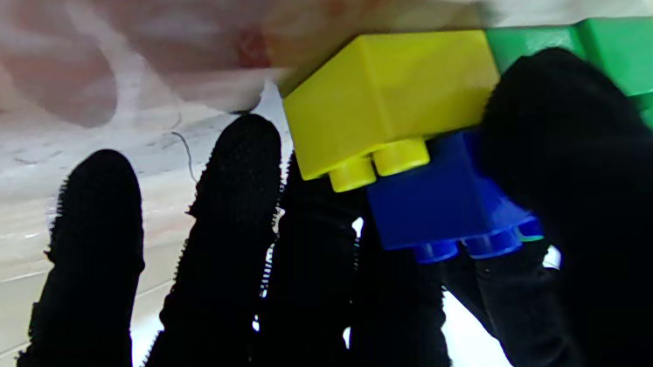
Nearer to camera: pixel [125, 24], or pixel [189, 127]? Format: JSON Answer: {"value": "pixel [125, 24]"}
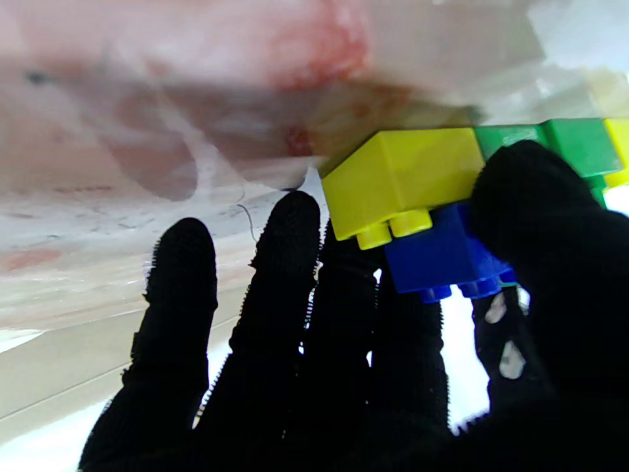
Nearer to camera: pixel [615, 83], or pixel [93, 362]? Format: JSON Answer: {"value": "pixel [615, 83]"}
